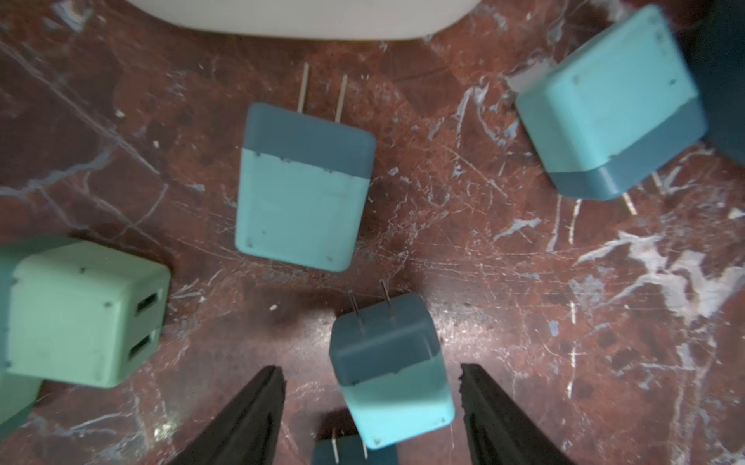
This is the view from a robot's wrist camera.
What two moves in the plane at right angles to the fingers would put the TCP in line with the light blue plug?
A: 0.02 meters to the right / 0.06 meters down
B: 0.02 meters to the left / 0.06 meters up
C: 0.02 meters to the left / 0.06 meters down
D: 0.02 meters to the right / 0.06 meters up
B
